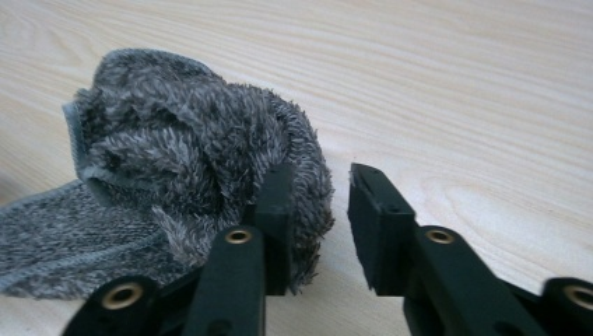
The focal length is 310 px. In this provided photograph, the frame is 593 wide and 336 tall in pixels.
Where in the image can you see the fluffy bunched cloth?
[189,174]

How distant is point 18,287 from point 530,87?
1.053ft

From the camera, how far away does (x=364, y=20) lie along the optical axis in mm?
264

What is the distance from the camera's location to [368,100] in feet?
0.694

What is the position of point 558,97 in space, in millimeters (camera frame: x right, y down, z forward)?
(179, -48, 205)

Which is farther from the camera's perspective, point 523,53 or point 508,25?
point 508,25

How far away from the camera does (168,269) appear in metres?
0.140

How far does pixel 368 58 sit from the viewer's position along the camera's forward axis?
236 millimetres

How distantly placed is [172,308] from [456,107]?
20.8cm

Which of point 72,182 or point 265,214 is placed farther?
point 72,182

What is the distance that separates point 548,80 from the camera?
0.214 meters

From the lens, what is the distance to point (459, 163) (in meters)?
0.180

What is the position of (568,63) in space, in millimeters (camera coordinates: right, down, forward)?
(201, -77, 223)

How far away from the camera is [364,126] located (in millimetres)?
199

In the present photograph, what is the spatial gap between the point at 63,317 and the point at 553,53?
34.9 centimetres

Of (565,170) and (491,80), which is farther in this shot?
(491,80)

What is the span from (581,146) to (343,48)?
170mm

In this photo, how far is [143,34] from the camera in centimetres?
26.8
